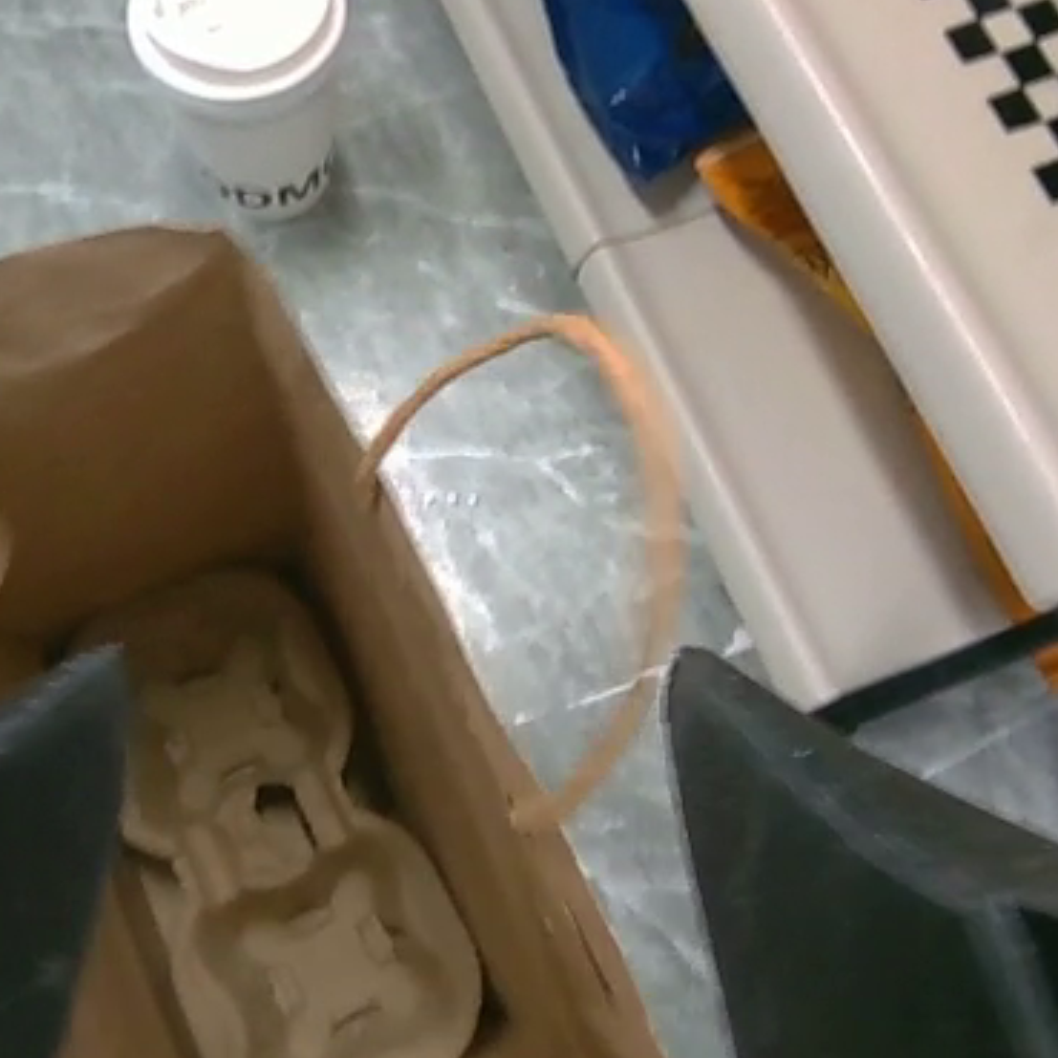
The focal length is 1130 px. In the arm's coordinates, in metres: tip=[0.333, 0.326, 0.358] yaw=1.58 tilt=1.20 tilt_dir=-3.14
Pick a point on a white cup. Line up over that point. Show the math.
White cup: pixel (233, 1)
Where the gripper would land: (411, 833)
Error right in the picture ≈ -0.075 m
Error up in the picture ≈ 0.317 m
Picture right, in the arm's axes = (cos(yaw), sin(yaw)) = (cos(1.58), sin(1.58)) = (-0.009, 1.000)
Picture up, in the arm's axes = (-sin(yaw), cos(yaw)) = (-1.000, -0.009)
Move = error right × picture right + error up × picture up = -0.075 × (-0.009, 1.000) + 0.317 × (-1.000, -0.009) = (-0.316, -0.078) m
New position = tip + move = (0.333, 0.326) + (-0.316, -0.078) = (0.017, 0.248) m
Distance to move = √((-0.316)² + (-0.078)²) = 0.325 m
Lined up before moving (within 0.02 m)? 0.325 ≥ 0.02, so no
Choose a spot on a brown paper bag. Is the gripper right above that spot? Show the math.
Brown paper bag: pixel (118, 388)
Where the gripper would land: (411, 833)
Error right in the picture ≈ -0.079 m
Error up in the picture ≈ 0.105 m
Picture right, in the arm's axes = (cos(yaw), sin(yaw)) = (cos(1.58), sin(1.58)) = (-0.009, 1.000)
Picture up, in the arm's axes = (-sin(yaw), cos(yaw)) = (-1.000, -0.009)
Move = error right × picture right + error up × picture up = -0.079 × (-0.009, 1.000) + 0.105 × (-1.000, -0.009) = (-0.104, -0.080) m
New position = tip + move = (0.333, 0.326) + (-0.104, -0.080) = (0.229, 0.246) m
Distance to move = √((-0.104)² + (-0.080)²) = 0.131 m
Lined up (within 0.02 m)? 0.131 ≥ 0.02, so no
